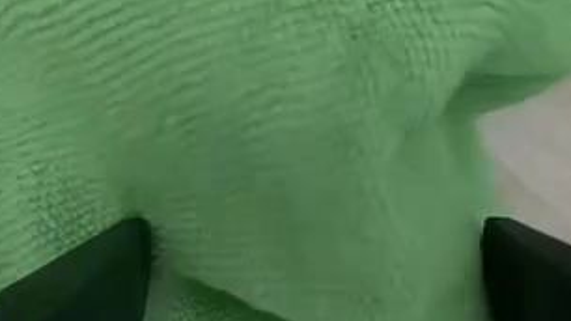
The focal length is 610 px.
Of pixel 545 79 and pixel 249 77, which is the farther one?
pixel 545 79

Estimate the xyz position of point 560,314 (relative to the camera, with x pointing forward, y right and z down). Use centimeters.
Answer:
(8.3, 3.7, 2.1)

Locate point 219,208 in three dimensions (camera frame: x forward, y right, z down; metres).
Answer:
(0.105, -0.012, 0.008)

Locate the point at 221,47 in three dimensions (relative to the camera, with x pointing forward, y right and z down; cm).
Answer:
(9.7, -1.0, -1.8)

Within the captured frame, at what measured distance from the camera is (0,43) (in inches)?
4.09

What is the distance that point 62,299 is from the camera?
2.84 inches

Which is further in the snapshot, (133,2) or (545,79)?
(545,79)

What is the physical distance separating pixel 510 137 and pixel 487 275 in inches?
2.89

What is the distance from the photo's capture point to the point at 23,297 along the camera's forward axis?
0.073m

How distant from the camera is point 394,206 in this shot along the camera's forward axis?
0.102 meters

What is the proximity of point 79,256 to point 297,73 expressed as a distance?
0.043m

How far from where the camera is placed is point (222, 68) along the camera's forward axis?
97 millimetres

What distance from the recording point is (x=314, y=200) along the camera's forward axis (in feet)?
0.332

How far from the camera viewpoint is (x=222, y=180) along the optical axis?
0.103 meters

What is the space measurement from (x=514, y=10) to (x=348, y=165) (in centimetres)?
4.1

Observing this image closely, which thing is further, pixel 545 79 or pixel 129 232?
pixel 545 79

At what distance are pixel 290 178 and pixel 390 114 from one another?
0.064ft

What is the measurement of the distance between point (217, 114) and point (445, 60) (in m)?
0.039

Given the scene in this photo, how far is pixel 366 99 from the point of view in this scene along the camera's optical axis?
0.321ft

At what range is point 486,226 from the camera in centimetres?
10.7

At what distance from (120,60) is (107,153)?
0.017 meters
